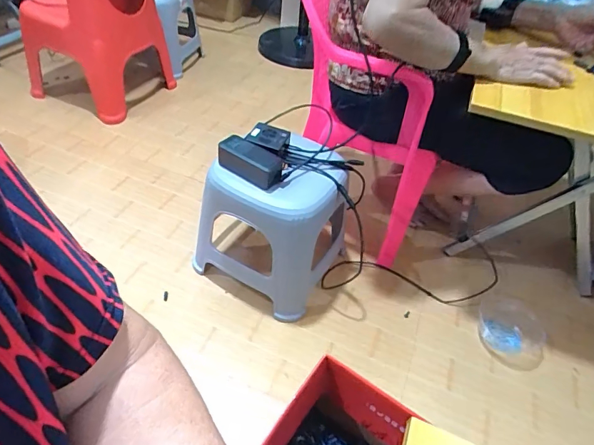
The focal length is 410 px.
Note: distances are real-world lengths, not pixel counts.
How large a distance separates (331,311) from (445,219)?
528 millimetres

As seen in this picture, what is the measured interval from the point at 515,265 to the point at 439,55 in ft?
2.189

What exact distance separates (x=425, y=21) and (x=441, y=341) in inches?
26.41

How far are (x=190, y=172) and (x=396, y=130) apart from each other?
0.675 m

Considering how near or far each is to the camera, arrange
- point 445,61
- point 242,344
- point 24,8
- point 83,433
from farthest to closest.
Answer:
1. point 24,8
2. point 242,344
3. point 445,61
4. point 83,433

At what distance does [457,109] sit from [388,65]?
211 millimetres

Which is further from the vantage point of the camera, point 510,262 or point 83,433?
point 510,262

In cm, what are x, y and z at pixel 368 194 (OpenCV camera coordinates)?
(21.2, -8.4, 124.9)

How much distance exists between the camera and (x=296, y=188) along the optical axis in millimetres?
833

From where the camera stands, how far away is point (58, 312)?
0.631 feet

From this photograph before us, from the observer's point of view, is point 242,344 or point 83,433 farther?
point 242,344

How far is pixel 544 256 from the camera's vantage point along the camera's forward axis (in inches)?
52.65

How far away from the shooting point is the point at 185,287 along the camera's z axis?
3.286 feet

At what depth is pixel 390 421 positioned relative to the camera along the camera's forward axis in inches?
25.89

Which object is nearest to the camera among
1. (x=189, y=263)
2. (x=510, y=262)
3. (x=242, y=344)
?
(x=242, y=344)

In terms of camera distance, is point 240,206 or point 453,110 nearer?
point 240,206

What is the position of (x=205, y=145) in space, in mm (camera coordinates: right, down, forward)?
(-310, -262, 1380)

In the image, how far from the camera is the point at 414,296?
1053mm

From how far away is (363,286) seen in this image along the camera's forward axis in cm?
105.1

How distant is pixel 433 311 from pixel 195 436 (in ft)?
2.913

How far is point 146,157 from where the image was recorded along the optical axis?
4.157ft

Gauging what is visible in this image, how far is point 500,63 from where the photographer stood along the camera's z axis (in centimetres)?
76.4

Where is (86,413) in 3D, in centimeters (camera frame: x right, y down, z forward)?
(-12.4, 11.3, 23.6)
